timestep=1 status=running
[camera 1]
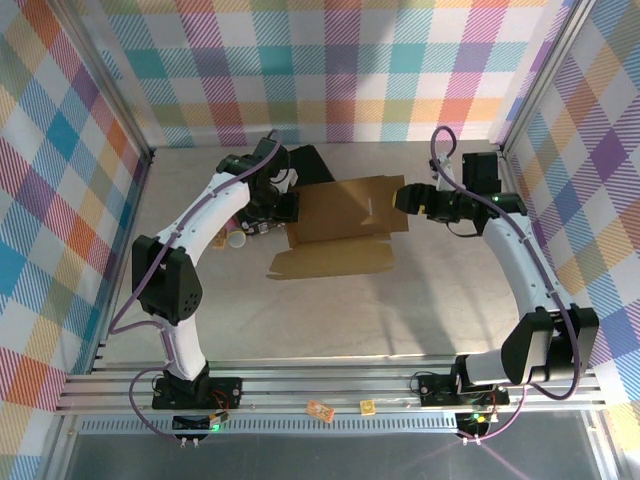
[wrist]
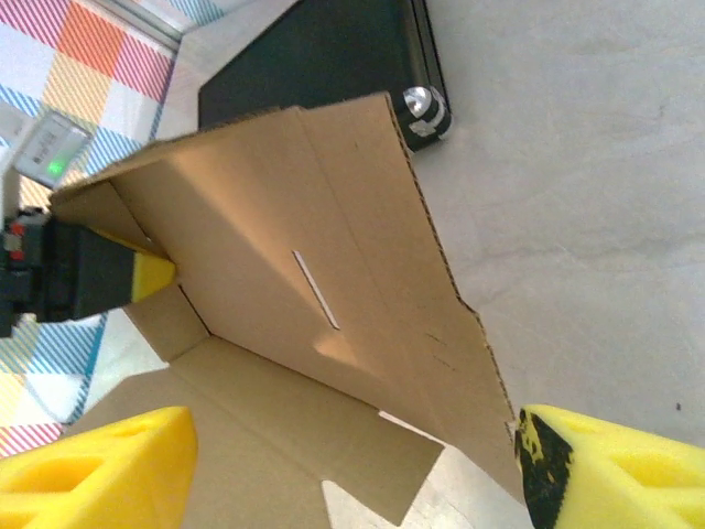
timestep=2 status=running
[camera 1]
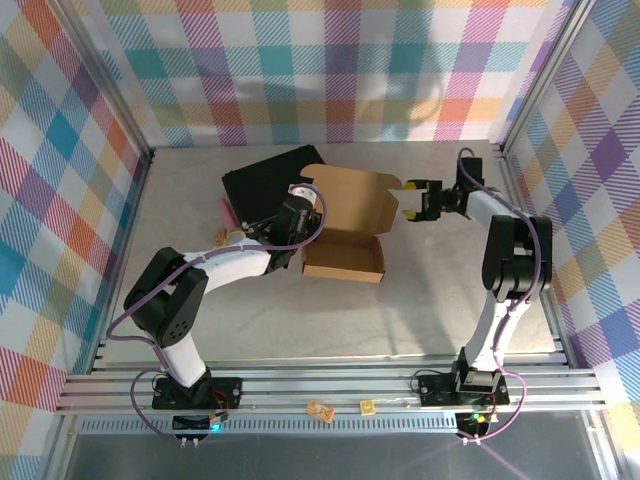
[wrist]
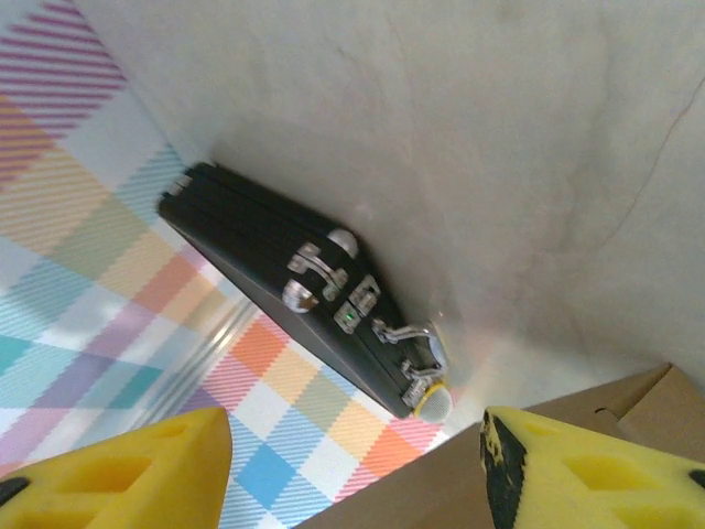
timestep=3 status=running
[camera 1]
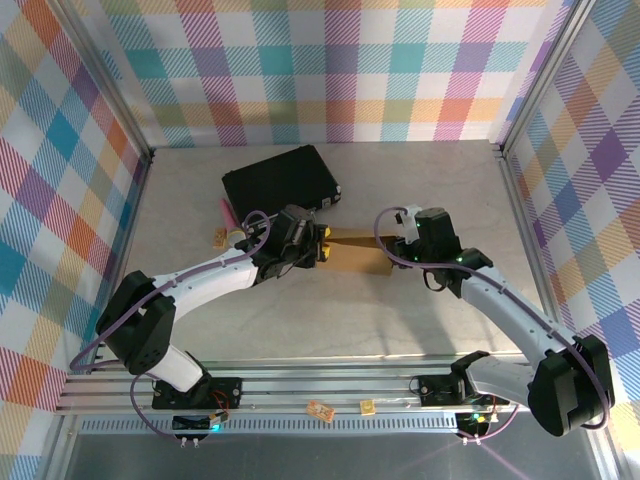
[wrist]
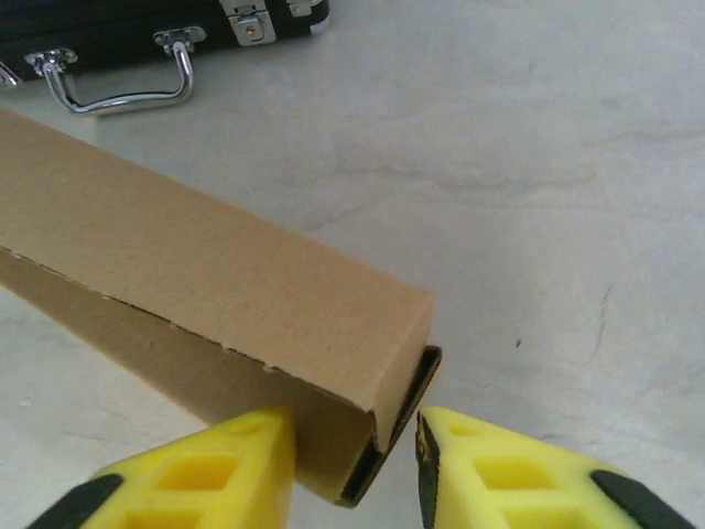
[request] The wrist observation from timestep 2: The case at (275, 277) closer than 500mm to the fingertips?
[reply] Yes
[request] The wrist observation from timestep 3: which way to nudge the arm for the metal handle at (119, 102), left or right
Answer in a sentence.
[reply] For the metal handle at (119, 102), it's left.
